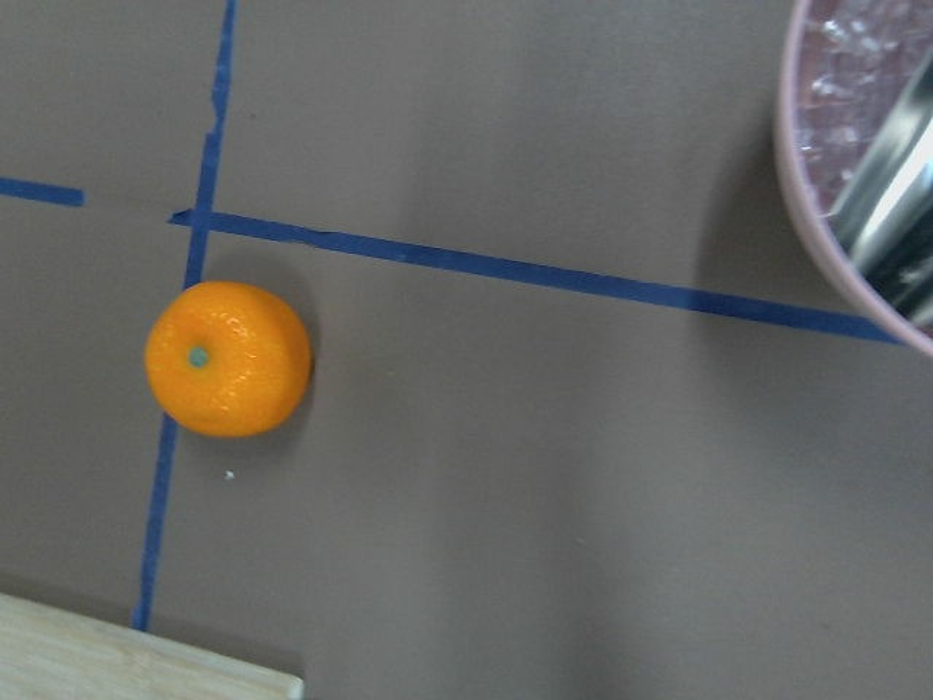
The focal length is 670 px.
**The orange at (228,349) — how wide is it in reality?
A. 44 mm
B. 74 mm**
B. 74 mm

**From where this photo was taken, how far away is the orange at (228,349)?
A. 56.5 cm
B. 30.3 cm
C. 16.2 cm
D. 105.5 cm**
B. 30.3 cm

